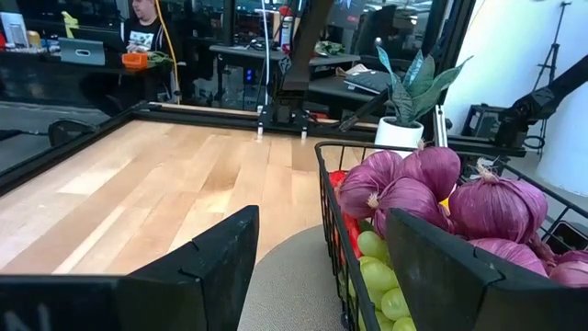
[INFO] excess range of the spot at pixel (114, 254) relative to the spot at pixel (517, 228): 186 millimetres
[INFO] the spot at pixel (66, 45) z-depth: 2164 millimetres
[INFO] depth order the spot at pixel (348, 196) vs the spot at pixel (325, 245) - farther: The spot at pixel (325, 245)
[INFO] closest between the spot at pixel (563, 233) and the spot at pixel (196, 108): The spot at pixel (563, 233)
